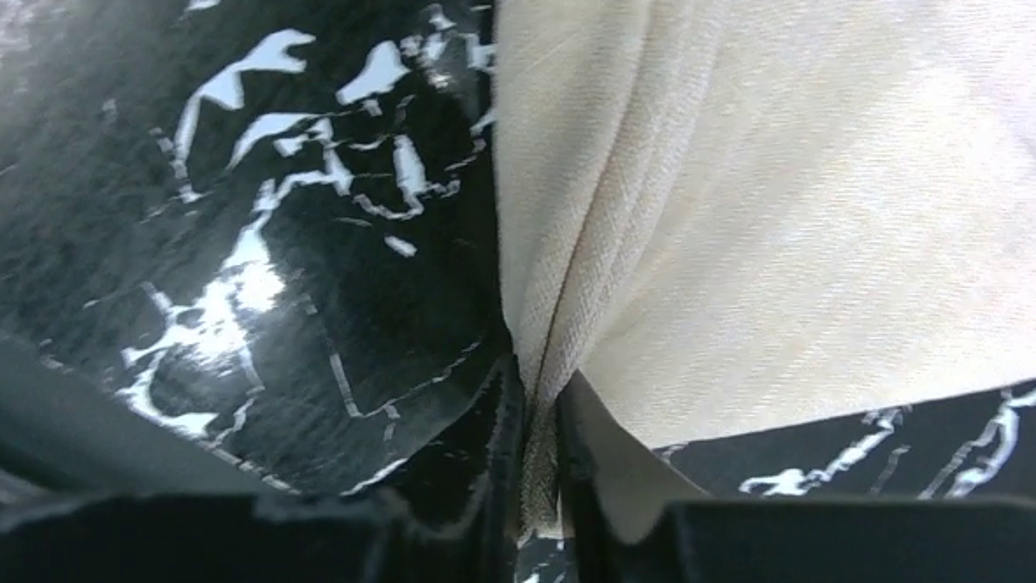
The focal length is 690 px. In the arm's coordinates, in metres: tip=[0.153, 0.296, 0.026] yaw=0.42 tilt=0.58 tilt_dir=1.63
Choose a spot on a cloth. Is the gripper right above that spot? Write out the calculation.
Cloth: pixel (799, 93)
Spot straight below the gripper: (539, 383)
Offset right in the picture ≈ 0.065 m
Offset up in the picture ≈ 0.058 m
Picture right, in the arm's axes = (cos(yaw), sin(yaw)) = (cos(0.42), sin(0.42)) = (0.913, 0.408)
Picture up, in the arm's axes = (-sin(yaw), cos(yaw)) = (-0.408, 0.913)
Move = offset right · picture right + offset up · picture up = 0.065 · (0.913, 0.408) + 0.058 · (-0.408, 0.913) = (0.036, 0.079) m
Goal = tip + move = (0.153, 0.296) + (0.036, 0.079) = (0.189, 0.375) m
Distance to move = √(0.036² + 0.079²) = 0.087 m
Lined up (within 0.02 m)? 0.087 ≥ 0.02, so no
